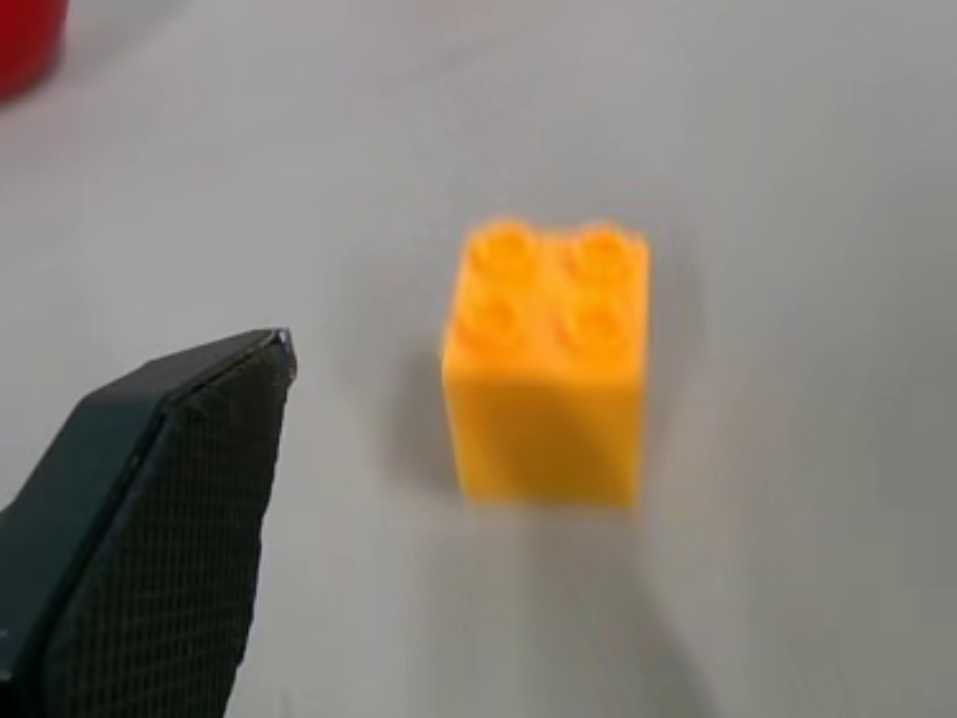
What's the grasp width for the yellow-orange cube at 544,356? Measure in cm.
3.0 cm or so.
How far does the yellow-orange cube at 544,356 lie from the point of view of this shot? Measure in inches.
5.9 in or so.
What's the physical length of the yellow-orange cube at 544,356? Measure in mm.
Estimated 46 mm.
